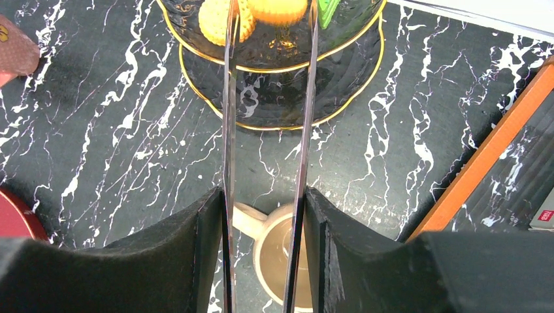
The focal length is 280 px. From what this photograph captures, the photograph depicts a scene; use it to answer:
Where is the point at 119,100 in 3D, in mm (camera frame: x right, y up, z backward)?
(-207, 78, -368)

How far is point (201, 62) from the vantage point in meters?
0.365

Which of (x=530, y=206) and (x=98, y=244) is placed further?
(x=98, y=244)

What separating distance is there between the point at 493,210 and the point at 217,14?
0.350m

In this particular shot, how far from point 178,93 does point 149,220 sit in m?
0.162

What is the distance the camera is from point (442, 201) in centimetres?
29.8

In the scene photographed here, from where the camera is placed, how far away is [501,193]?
1.030ft

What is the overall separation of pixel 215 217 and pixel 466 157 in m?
0.319

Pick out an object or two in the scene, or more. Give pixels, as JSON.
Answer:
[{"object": "orange pastry", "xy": [278, 10]}]

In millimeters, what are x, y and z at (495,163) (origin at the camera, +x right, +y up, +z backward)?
(247, -4, -318)

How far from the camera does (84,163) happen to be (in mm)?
360

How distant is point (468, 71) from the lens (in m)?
0.338

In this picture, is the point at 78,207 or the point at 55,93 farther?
the point at 55,93

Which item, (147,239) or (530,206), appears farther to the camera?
(530,206)

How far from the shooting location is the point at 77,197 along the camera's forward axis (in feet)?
1.165

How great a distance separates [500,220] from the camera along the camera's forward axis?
1.019ft

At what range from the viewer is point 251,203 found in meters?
0.338

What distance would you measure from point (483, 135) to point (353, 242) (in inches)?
13.37
